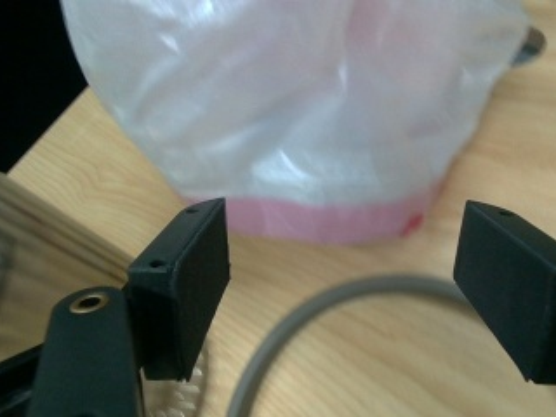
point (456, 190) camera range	260 mm
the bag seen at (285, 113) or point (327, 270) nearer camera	the bag seen at (285, 113)
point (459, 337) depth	214 mm
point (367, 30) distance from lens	173 mm
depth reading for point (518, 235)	76 mm
